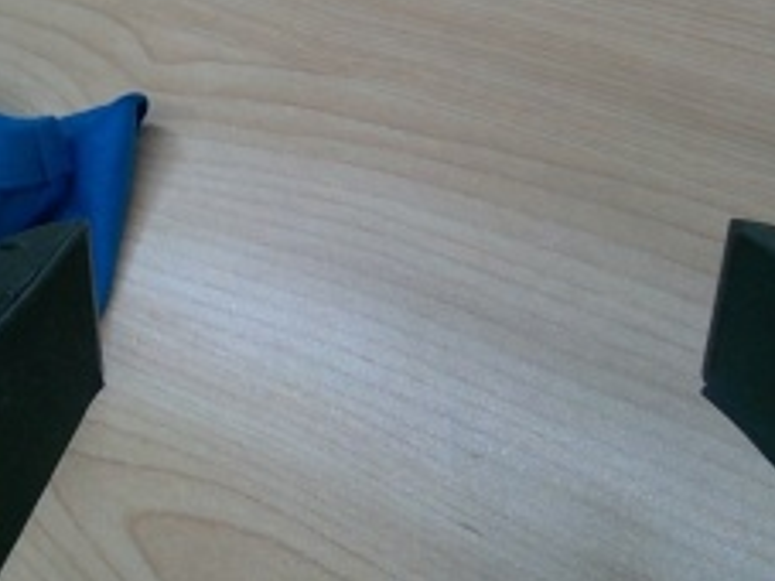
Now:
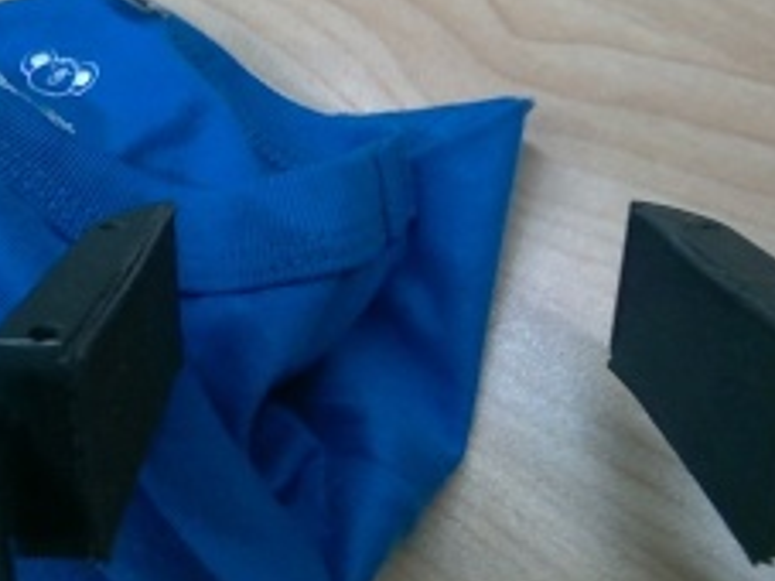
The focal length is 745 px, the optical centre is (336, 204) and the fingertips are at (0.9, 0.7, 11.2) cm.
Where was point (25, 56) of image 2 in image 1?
out of view
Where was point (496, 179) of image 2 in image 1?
[116, 142]
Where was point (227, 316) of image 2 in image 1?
out of view
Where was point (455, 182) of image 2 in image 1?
[93, 147]
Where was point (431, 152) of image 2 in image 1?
[80, 132]
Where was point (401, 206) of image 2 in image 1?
[55, 162]
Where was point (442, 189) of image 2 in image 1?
[85, 153]
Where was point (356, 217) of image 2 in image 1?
[11, 159]
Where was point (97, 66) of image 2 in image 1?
out of view
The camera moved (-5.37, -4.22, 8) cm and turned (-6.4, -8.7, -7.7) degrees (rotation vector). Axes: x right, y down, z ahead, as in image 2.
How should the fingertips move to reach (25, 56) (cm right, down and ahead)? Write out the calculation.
Same point in image 1: out of view, so can't triangulate
Estimated depth ≈ 14.6 cm
Right of the camera = (x − centre x) × depth / focal length = (25 − 336) × 14.6 / 745 = -6.1 cm
Down from the camera = (y − centre y) × depth / focal length = (56 − 204) × 14.6 / 745 = -2.9 cm
Offset = (right, down, depth) − fingertips = (-6.1, -2.9, 14.6) − (0.9, 0.7, 11.2) = (-7.0, -3.6, 3.4) cm
Between the fingers? no
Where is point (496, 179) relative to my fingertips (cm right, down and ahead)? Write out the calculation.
Same point in image 1: (116, 142)
Lens distortion: small
Without the rotation = (116, 142) rotated by (6.4, 8.7, 7.7) degrees = (247, 39)
Disparity in x = 247 − 496 = -249 px
Pixels from centre = 247 − 336 = -89 px
Depth = (focal length × move right − pixels from centre × move ahead) / disparity = (745 × (-5.37) − (-89) × 8) / (-249) = (-4000.65 − (-712)) / (-249) = -3288.65 / (-249) = 13.2 cm
Right of the camera = (x − centre x) × depth / focal length = (496 − 336) × 13.2 / 745 = 2.8 cm
Down from the camera = (y − centre y) × depth / focal length = (179 − 204) × 13.2 / 745 = -0.4 cm
Offset = (right, down, depth) − fingertips = (2.8, -0.4, 13.2) − (0.9, 0.7, 11.2) = (1.9, -1.1, 2.0) cm
Between the fingers? no
